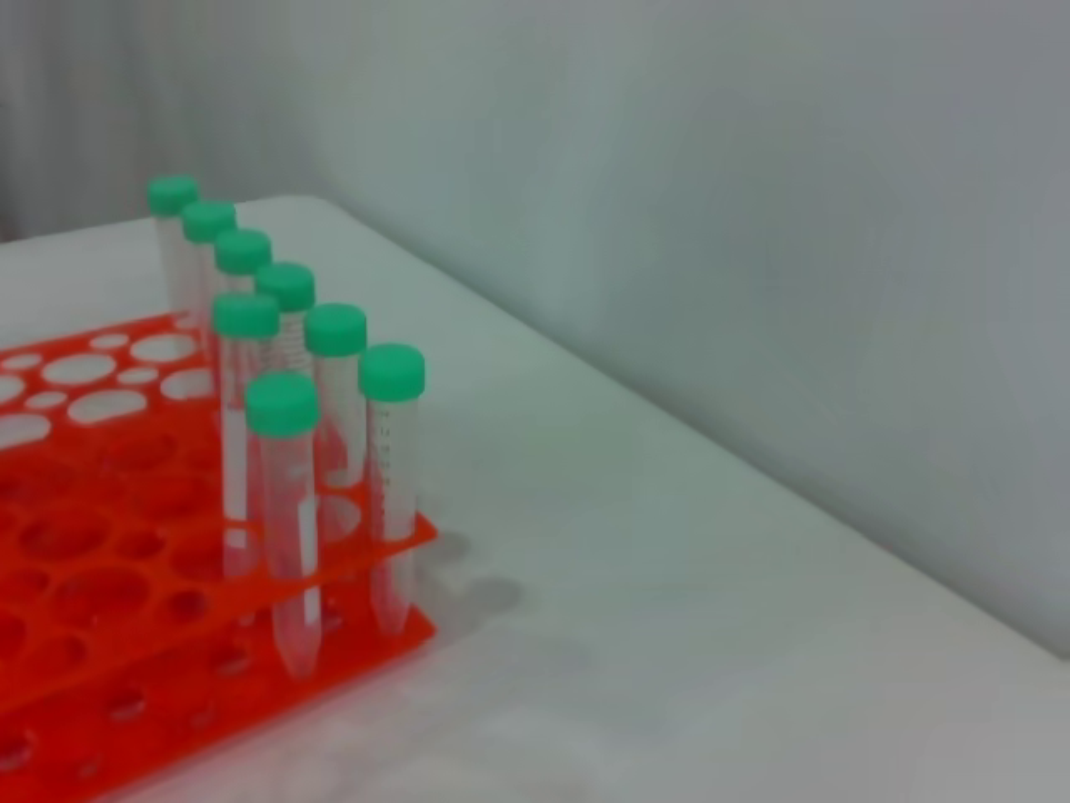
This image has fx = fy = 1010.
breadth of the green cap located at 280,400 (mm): 19
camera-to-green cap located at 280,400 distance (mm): 284
